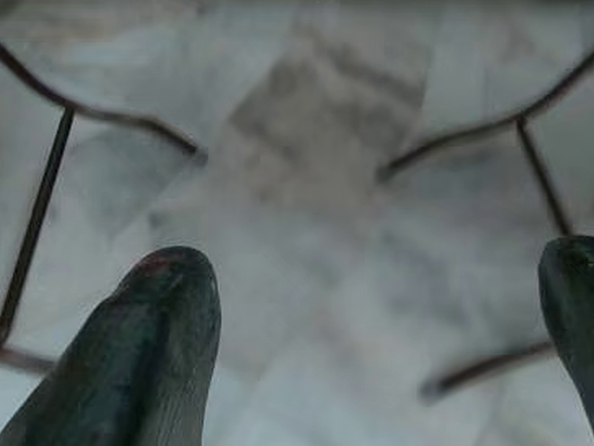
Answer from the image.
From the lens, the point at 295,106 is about 48.1 in away.
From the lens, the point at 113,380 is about 2.5 in away.
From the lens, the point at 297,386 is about 34.0 in away.
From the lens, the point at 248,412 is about 33.2 in away.
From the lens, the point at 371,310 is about 36.7 in away.
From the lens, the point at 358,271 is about 38.3 in away.
